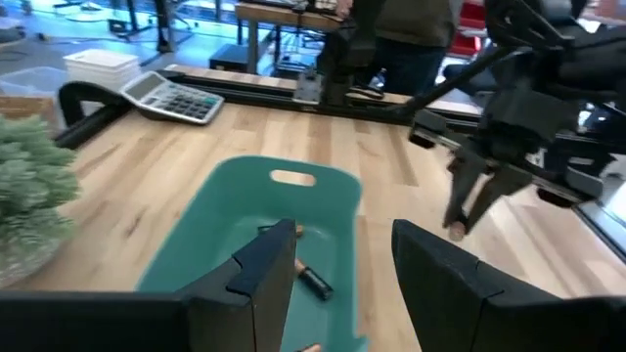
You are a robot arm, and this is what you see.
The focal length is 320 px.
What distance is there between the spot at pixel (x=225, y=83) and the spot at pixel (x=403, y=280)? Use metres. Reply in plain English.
As the crow flies, the spot at pixel (x=225, y=83) to the spot at pixel (x=403, y=280) is 0.669 m.
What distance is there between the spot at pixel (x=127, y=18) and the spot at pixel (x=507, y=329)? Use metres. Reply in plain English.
As the crow flies, the spot at pixel (x=127, y=18) to the spot at pixel (x=507, y=329) is 5.144 m.
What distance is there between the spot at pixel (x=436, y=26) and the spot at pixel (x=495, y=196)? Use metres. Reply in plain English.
As the crow flies, the spot at pixel (x=436, y=26) to the spot at pixel (x=495, y=196) is 0.998 m.
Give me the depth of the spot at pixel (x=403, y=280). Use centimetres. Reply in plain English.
The depth of the spot at pixel (x=403, y=280) is 9.3 cm.
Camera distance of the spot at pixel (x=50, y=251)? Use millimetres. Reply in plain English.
Looking through the camera, the spot at pixel (x=50, y=251) is about 265 mm away.
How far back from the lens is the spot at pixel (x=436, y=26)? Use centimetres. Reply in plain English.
From where the picture was taken, the spot at pixel (x=436, y=26) is about 110.5 cm away.
